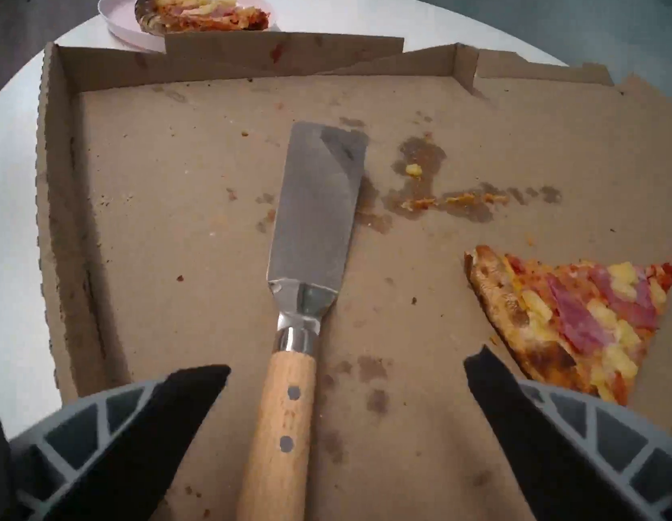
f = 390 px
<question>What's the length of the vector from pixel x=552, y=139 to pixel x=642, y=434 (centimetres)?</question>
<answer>roughly 44.0 centimeters</answer>
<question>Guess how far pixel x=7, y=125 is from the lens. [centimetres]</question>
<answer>roughly 25.2 centimeters</answer>
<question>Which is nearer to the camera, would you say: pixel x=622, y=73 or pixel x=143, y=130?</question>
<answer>pixel x=143, y=130</answer>
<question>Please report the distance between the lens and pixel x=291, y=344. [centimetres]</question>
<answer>roughly 18.5 centimeters</answer>
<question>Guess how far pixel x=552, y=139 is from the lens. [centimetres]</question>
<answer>roughly 42.2 centimeters</answer>
